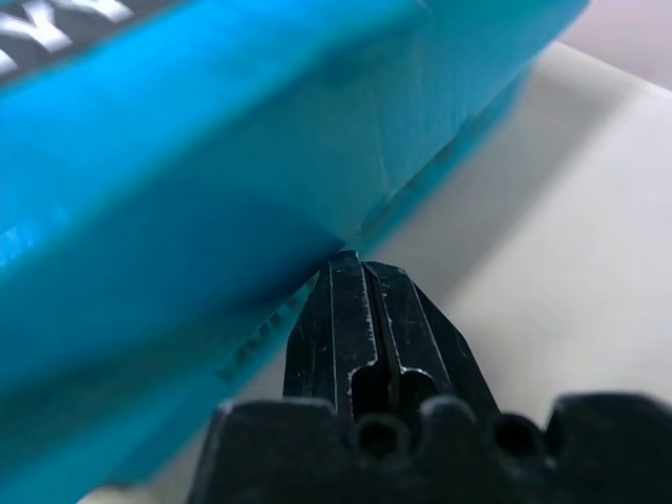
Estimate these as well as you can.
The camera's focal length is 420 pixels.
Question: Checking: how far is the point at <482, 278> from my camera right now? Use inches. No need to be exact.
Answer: 6in

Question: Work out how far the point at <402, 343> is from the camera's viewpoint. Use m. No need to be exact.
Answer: 0.07m

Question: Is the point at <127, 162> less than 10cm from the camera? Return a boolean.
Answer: True

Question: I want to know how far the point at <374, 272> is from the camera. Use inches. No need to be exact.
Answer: 4in

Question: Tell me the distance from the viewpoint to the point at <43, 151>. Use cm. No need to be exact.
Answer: 7cm

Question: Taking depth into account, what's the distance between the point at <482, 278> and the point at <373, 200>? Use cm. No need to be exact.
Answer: 6cm

